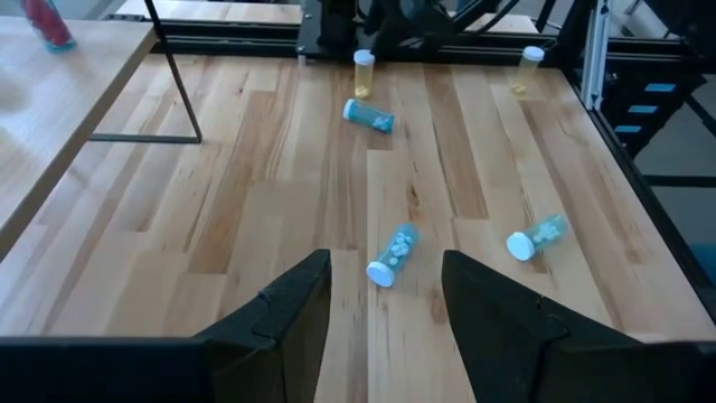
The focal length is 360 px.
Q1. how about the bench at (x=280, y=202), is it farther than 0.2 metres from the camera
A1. Yes

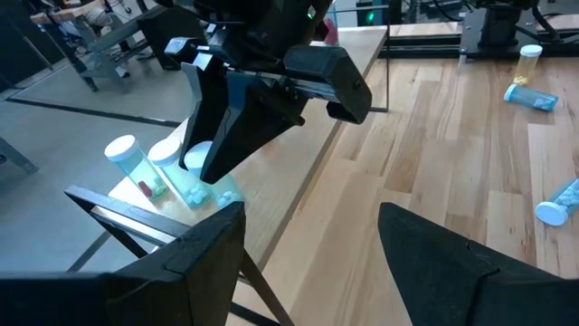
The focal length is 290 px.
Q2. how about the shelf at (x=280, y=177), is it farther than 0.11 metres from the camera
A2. Yes

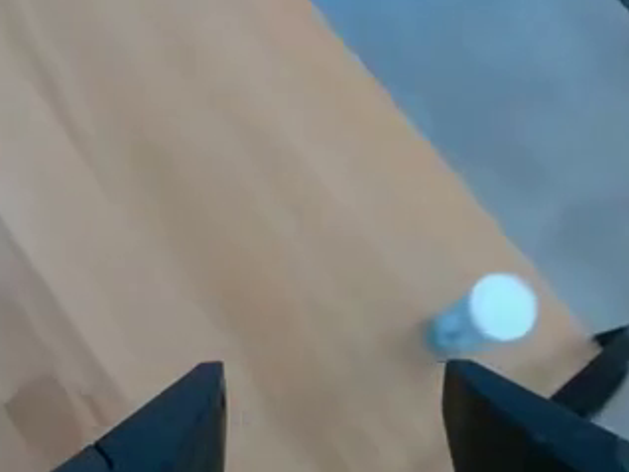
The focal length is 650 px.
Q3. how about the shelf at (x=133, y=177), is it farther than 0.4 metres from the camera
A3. No

